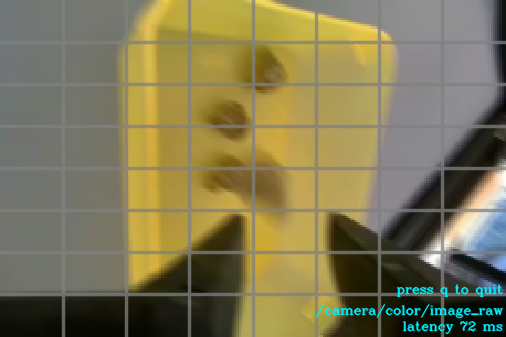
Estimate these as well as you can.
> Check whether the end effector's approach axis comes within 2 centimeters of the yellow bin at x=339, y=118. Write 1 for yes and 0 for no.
0
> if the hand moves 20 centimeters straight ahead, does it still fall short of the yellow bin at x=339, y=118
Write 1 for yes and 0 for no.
0
